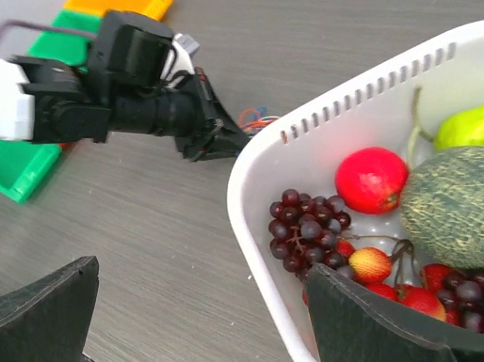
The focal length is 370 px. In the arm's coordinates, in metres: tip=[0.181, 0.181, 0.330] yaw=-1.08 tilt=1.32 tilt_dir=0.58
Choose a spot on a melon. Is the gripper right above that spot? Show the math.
Melon: pixel (454, 206)
Where the gripper would land: (275, 333)
Gap right in the picture ≈ 0.159 m
Gap up in the picture ≈ 0.104 m
Picture right, in the arm's axes = (cos(yaw), sin(yaw)) = (cos(-1.08), sin(-1.08)) = (0.471, -0.882)
Picture up, in the arm's axes = (-sin(yaw), cos(yaw)) = (0.882, 0.471)
Move = gap right × picture right + gap up × picture up = 0.159 × (0.471, -0.882) + 0.104 × (0.882, 0.471) = (0.167, -0.091) m
Goal = tip + move = (0.181, 0.181) + (0.167, -0.091) = (0.348, 0.090) m
Distance to move = √(0.167² + (-0.091)²) = 0.190 m
Lined up (within 0.02 m)? 0.190 ≥ 0.02, so no
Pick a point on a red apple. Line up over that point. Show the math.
Red apple: pixel (373, 179)
Where the gripper would land: (275, 333)
Gap right in the picture ≈ 0.105 m
Gap up in the picture ≈ 0.165 m
Picture right, in the arm's axes = (cos(yaw), sin(yaw)) = (cos(-1.08), sin(-1.08)) = (0.471, -0.882)
Picture up, in the arm's axes = (-sin(yaw), cos(yaw)) = (0.882, 0.471)
Move = gap right × picture right + gap up × picture up = 0.105 × (0.471, -0.882) + 0.165 × (0.882, 0.471) = (0.195, -0.015) m
Goal = tip + move = (0.181, 0.181) + (0.195, -0.015) = (0.376, 0.166) m
Distance to move = √(0.195² + (-0.015)²) = 0.196 m
Lined up to begin with (within 0.02 m)? 0.196 ≥ 0.02, so no
